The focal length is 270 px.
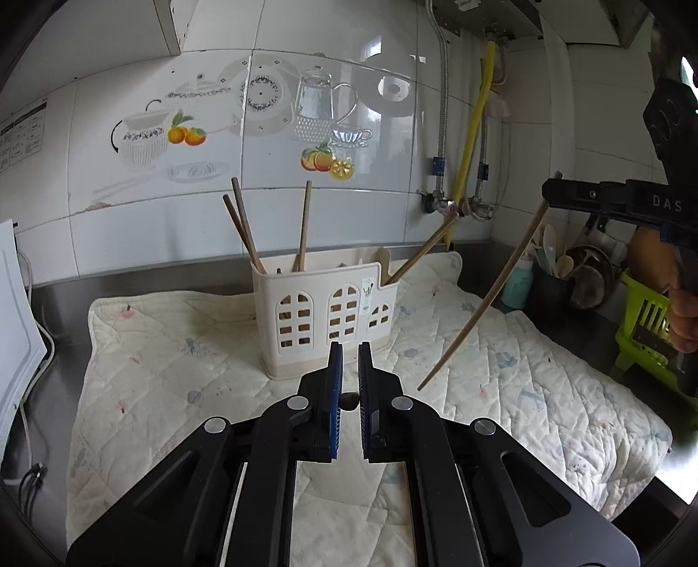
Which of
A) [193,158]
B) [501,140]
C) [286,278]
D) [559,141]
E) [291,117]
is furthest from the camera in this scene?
[501,140]

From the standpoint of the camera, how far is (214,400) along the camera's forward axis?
10.41 inches

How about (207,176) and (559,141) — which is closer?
(207,176)

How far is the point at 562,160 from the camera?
470mm

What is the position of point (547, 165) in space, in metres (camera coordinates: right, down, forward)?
(0.491, -0.293, 0.496)

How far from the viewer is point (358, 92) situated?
40.3 centimetres

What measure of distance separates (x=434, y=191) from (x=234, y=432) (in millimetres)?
556

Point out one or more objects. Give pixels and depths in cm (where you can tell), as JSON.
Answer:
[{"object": "cream utensil holder", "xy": [332, 314], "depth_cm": 32.1}, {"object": "green rack", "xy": [646, 319]}, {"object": "quilted cloth", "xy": [175, 349], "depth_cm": 33.4}]

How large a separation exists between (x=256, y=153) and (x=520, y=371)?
0.54 m

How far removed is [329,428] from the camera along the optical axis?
7.1 centimetres

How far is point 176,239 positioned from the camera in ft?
1.19

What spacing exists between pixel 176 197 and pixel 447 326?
20.21 inches

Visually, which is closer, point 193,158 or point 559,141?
point 193,158

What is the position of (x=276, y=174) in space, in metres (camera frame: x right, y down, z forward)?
(-0.123, -0.177, 0.404)

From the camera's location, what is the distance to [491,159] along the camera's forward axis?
60.4 cm

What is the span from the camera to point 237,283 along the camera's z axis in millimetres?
416

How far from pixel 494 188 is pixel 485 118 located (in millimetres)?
211

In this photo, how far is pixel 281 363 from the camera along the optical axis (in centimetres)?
31.4
